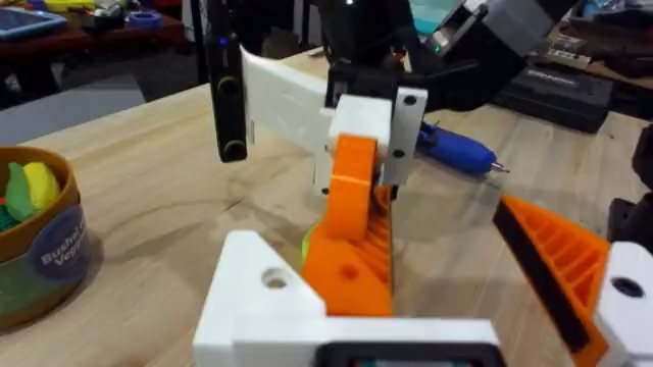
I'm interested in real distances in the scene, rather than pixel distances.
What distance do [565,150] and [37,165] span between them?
2.391ft

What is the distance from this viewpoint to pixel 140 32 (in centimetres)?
143.0

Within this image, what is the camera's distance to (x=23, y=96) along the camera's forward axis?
1377 millimetres

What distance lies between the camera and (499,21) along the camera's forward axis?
287mm

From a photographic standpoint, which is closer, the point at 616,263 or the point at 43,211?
the point at 616,263

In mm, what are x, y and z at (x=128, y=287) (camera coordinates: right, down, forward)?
(-177, 91, 336)

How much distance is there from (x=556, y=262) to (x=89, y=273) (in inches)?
14.64

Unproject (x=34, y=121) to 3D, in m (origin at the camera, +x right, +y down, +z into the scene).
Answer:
(-0.934, -0.211, 1.198)

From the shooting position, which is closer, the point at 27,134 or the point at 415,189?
the point at 415,189

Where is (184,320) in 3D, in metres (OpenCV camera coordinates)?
(-0.118, 0.113, 0.315)

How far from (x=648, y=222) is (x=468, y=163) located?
0.205 m

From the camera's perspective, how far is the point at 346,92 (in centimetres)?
24.4

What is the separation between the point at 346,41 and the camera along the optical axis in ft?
0.969

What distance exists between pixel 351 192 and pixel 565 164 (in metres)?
0.566

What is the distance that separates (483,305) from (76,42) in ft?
4.860

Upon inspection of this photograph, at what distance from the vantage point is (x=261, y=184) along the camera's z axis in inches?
18.92

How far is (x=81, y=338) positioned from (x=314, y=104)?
0.260m

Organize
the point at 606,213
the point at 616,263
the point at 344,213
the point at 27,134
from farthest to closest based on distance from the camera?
the point at 27,134 → the point at 606,213 → the point at 344,213 → the point at 616,263

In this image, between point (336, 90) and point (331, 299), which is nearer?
point (331, 299)

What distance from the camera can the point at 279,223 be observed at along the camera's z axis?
422mm

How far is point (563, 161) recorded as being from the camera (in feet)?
1.964

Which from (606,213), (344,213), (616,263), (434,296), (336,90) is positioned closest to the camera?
(616,263)

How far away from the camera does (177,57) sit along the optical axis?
297.8 centimetres
